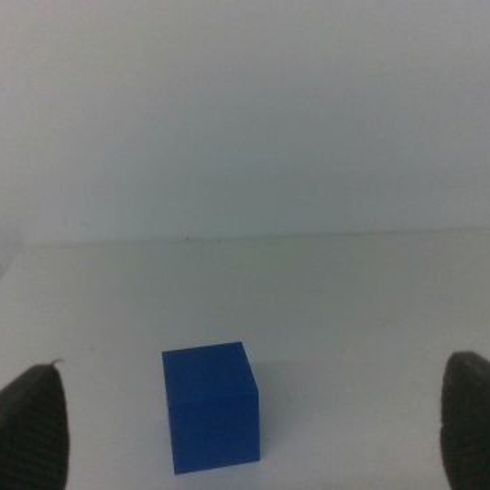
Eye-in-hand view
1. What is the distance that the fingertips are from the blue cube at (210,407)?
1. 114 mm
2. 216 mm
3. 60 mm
2
